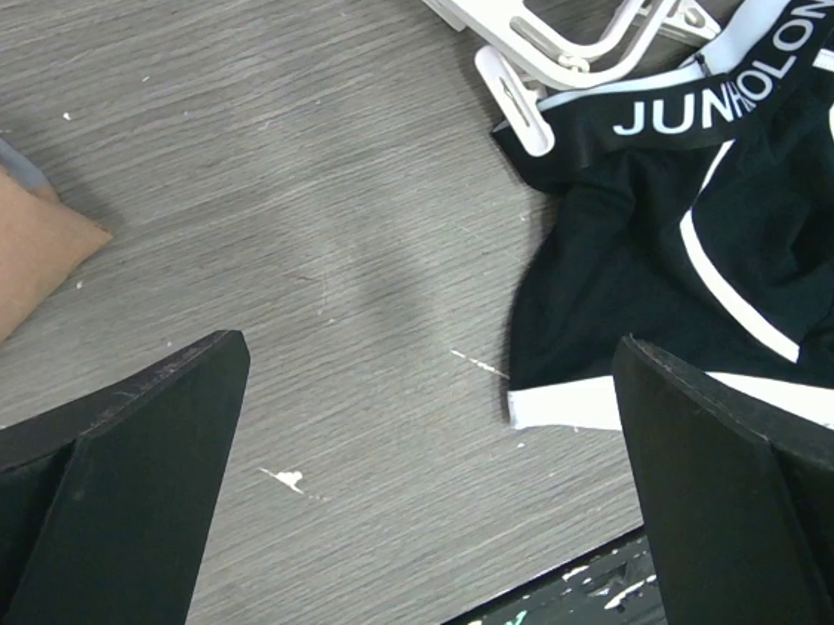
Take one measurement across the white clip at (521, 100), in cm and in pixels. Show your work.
Real size: about 5.3 cm
Edge pixels: (490, 46), (550, 150)
Apparent size = sqrt((550 - 490)^2 + (150 - 46)^2) = 120 px
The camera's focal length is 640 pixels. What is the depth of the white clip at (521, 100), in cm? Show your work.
Distance = focal length * real size / apparent size = 640 * 5.3 / 120 = 28.3 cm
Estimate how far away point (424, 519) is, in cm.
31.1
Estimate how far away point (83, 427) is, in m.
0.087
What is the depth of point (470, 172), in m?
0.309
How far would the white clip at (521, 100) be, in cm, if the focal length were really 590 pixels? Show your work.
Distance = focal length * real size / apparent size = 590 * 5.3 / 120 = 26.1 cm
